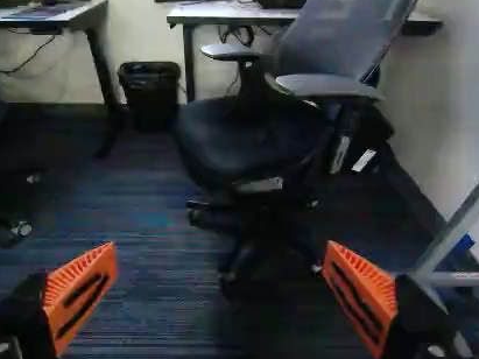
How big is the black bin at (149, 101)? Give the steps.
Actual size ≈ 44.1 cm
Edge pixels: (149, 62), (149, 131)
Size in pixels = 131 - 62 = 69 px
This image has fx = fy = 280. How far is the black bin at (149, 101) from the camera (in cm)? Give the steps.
Distance = focal length * actual size / size in pixels = 280 * 44.1 / 69 = 179.0 cm
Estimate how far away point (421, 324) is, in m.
0.114
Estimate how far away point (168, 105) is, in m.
1.852
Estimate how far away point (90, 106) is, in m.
2.078
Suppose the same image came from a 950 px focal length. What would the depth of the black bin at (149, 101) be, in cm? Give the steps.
Distance = focal length * actual size / size in pixels = 950 * 44.1 / 69 = 607.2 cm
